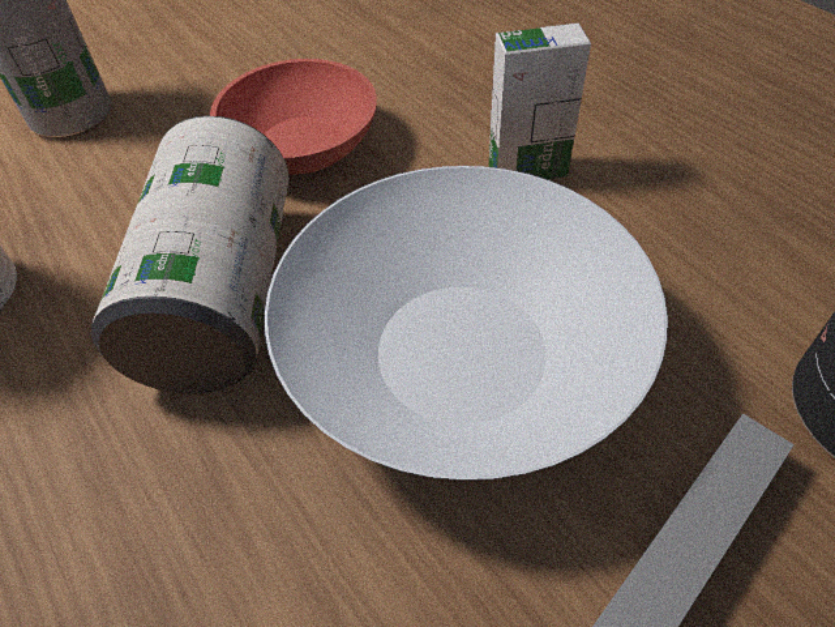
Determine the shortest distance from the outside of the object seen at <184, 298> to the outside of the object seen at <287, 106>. approximately 0.6 centimeters
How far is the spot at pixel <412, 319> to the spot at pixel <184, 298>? approximately 10.6 centimeters
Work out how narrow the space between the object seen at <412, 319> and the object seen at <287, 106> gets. approximately 5.6 centimeters
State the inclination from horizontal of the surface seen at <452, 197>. approximately 46 degrees
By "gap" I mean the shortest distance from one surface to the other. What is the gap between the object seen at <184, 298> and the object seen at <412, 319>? approximately 0.8 centimeters
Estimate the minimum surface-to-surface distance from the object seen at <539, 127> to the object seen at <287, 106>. approximately 6.6 centimeters
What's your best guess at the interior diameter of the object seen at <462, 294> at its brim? approximately 15.9 centimeters
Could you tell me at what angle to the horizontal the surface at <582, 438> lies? approximately 51 degrees
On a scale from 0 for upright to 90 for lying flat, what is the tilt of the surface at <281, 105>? approximately 44 degrees
